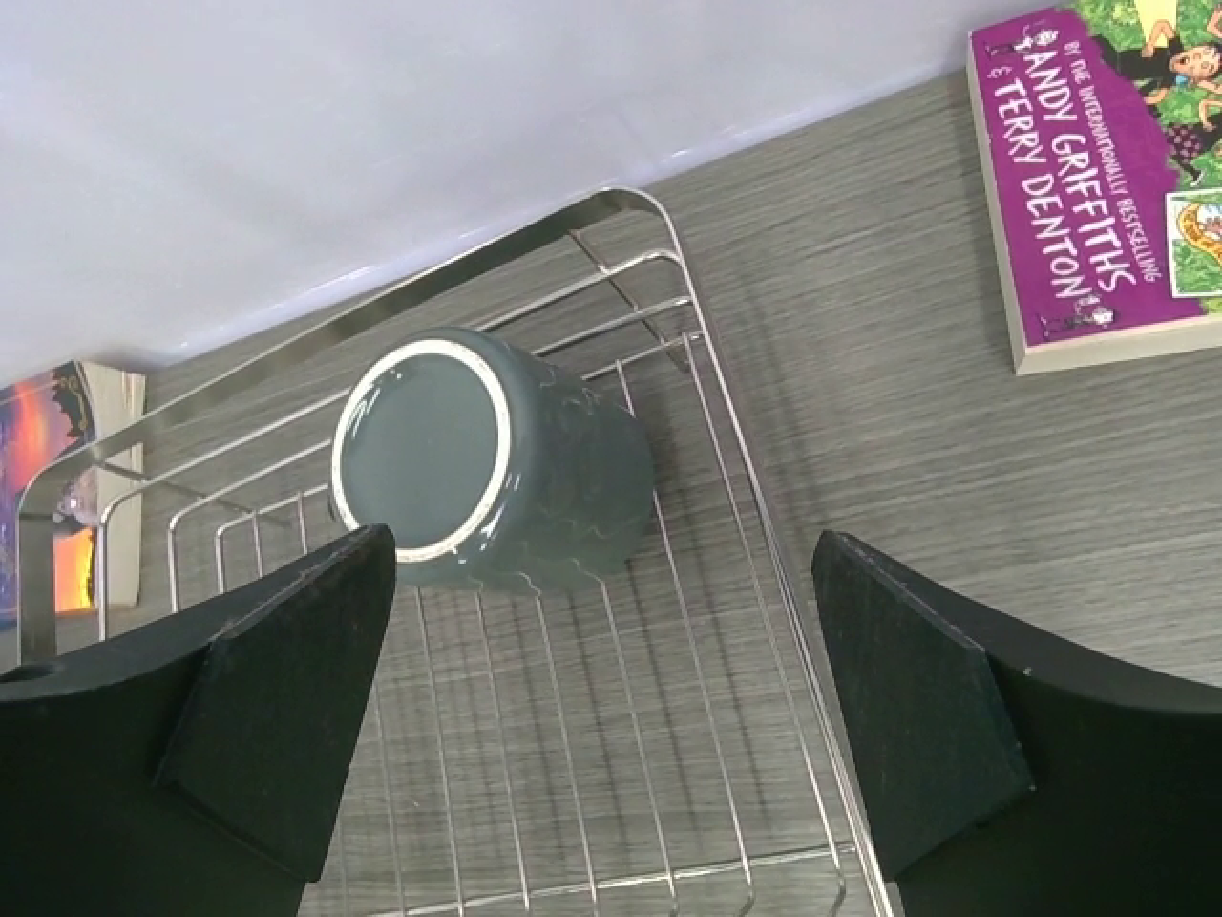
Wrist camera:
If the dish rack seen at 621,749 were picked up and set down at the purple book, it would have traveled across the image to the right.
Toward the purple book, the dish rack seen at 621,749 must move in the image in this vertical direction: up.
Which way the dark grey mug moves to reach the purple book, left or right in the image: right.
The vertical direction in the picture that takes the purple book to the dark grey mug is down.
